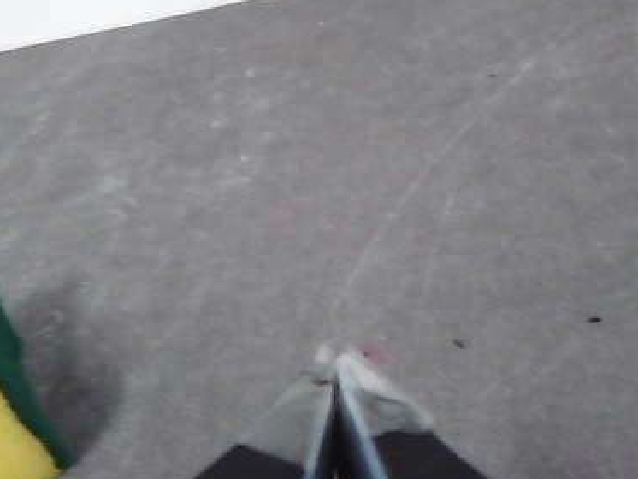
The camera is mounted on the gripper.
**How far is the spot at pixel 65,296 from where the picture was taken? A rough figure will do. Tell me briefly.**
About 0.39 m.

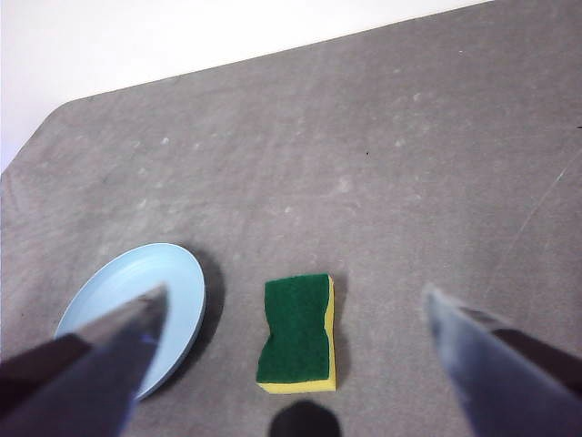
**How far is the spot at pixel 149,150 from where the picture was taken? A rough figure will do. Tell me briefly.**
About 0.71 m.

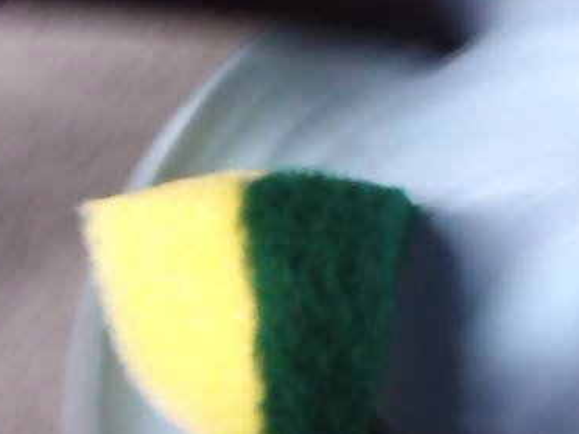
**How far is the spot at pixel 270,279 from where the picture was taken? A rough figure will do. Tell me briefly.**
About 0.08 m.

